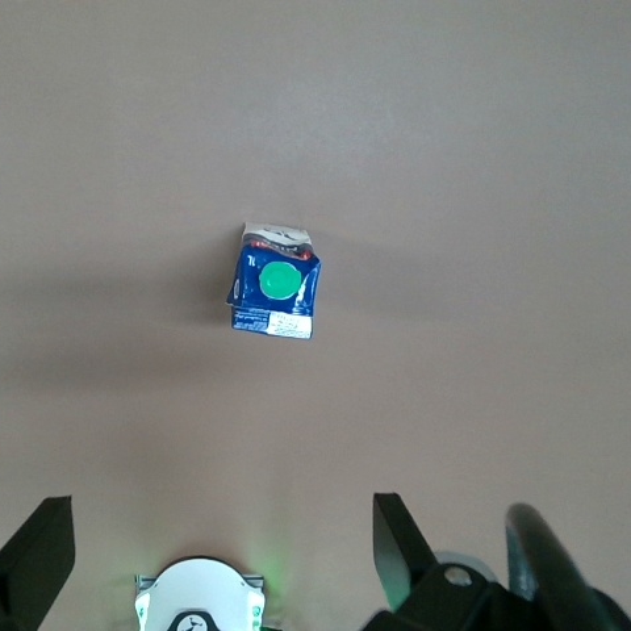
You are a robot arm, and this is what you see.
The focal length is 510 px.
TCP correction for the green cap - right 35 mm, up 60 mm
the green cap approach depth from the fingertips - 278 mm
